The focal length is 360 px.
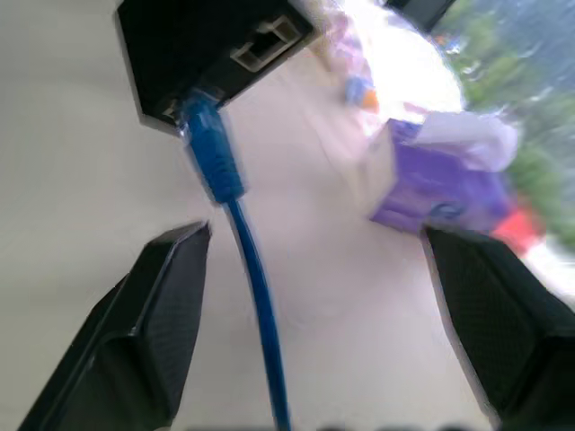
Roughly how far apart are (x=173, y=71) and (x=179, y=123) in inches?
0.70

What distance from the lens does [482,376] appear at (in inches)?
2.89

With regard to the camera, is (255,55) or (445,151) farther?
(445,151)

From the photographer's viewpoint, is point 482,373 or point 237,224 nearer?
point 482,373

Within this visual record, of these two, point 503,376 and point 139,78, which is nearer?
point 503,376

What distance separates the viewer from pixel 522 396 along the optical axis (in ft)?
0.208

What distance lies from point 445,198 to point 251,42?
252 mm

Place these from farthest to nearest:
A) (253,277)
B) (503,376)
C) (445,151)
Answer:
(445,151)
(253,277)
(503,376)

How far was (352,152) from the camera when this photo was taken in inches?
14.84

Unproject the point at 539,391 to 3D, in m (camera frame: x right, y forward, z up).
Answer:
(0.044, 0.061, -0.030)

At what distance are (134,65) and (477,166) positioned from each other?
31.7 cm

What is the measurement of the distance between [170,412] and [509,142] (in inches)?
14.50

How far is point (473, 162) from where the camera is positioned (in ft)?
1.083

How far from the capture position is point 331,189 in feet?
1.053

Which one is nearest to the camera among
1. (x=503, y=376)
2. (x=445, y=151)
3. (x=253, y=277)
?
(x=503, y=376)

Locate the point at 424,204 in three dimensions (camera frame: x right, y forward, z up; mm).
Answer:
(124, 308, 9)

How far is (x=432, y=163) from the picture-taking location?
31.4cm

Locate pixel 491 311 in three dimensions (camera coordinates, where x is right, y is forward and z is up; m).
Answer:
(0.041, 0.068, -0.019)

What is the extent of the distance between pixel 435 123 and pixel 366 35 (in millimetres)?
241

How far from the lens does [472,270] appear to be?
0.076 m

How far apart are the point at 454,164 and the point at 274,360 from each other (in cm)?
28.9

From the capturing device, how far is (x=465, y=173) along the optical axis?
1.056 ft

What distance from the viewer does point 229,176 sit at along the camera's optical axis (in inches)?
4.32
